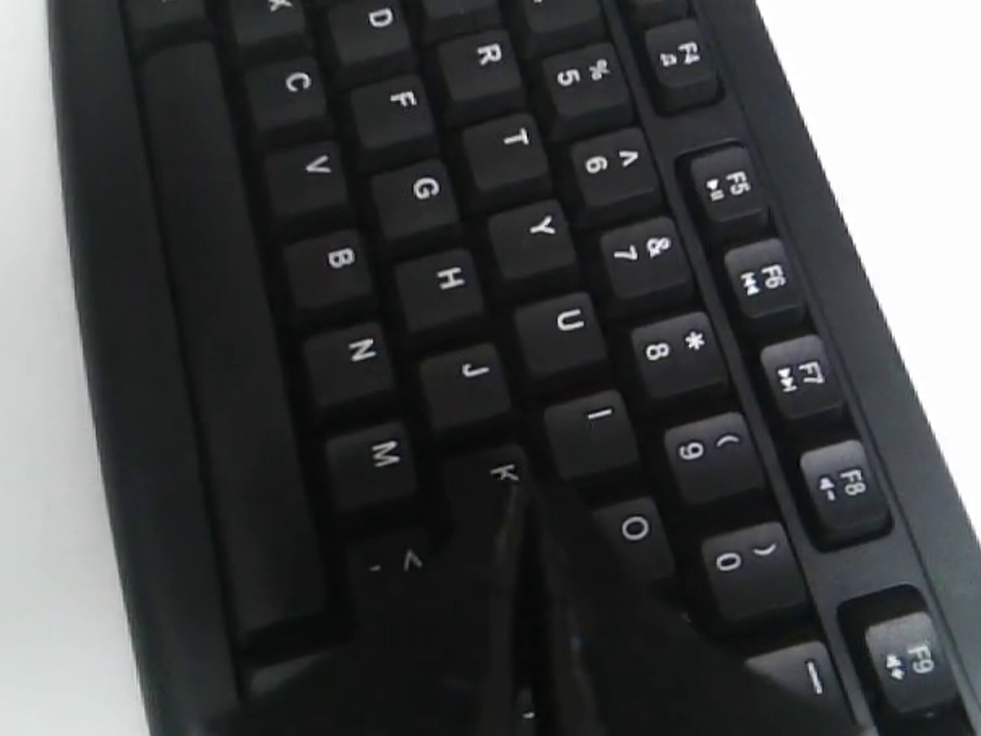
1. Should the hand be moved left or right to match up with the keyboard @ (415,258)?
left
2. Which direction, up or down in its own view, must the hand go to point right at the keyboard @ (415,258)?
up
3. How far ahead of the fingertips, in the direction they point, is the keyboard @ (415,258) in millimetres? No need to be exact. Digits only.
48
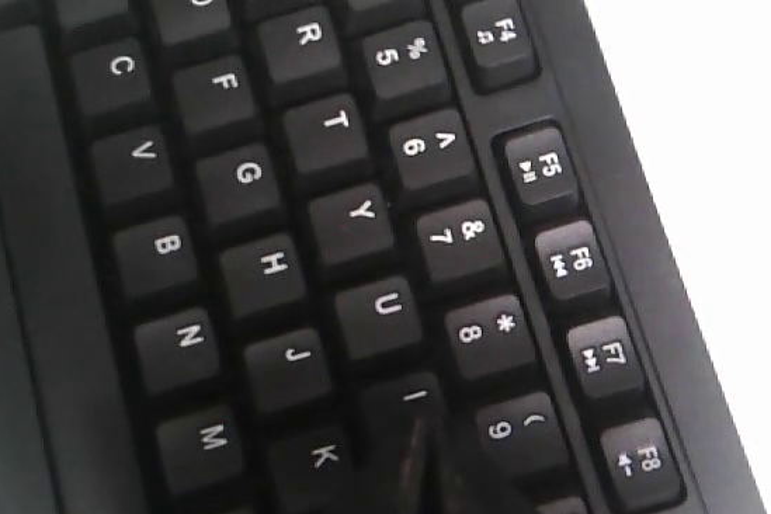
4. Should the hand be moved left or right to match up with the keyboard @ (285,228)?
left
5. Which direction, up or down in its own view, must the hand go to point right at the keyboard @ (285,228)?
up
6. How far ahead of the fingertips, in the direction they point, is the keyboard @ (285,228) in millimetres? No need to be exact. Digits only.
33
